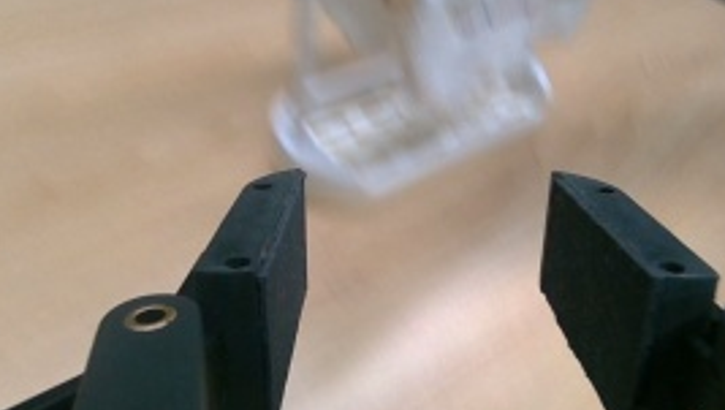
- For this image, determine the depth of point [677, 33].
A. 17.6 inches
B. 12.2 inches
C. 25.5 inches
D. 8.4 inches
- A
- What's the spatial distance between point [188, 251] and point [272, 1]?
A. 8.8 inches
B. 2.6 inches
C. 4.8 inches
D. 16.1 inches
- A
- So how far away from us is point [661, 199] in this picture?
A. 8.1 inches
B. 5.5 inches
C. 3.7 inches
D. 12.2 inches
- D
- I'd like the distance from the camera to point [707, 128].
A. 29.5 inches
B. 14.2 inches
- B
